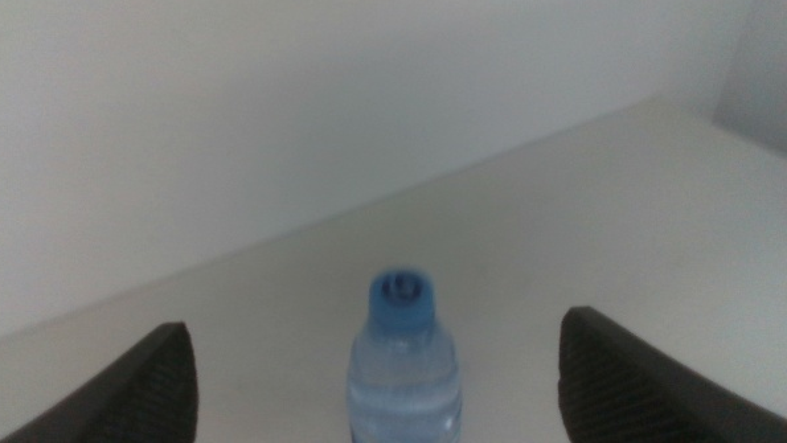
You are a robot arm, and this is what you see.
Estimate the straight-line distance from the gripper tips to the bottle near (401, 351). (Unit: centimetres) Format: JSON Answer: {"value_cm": 20.0}
